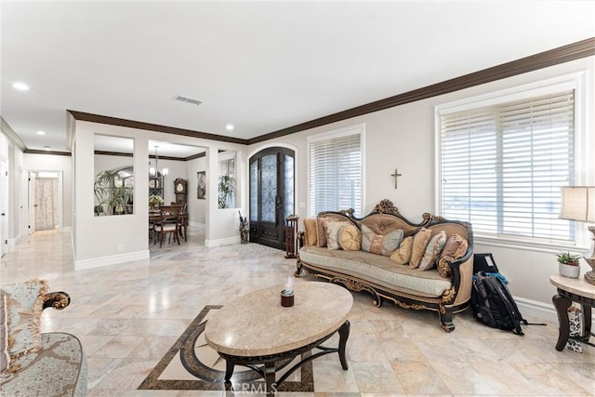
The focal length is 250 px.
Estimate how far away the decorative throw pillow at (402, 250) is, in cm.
311.6
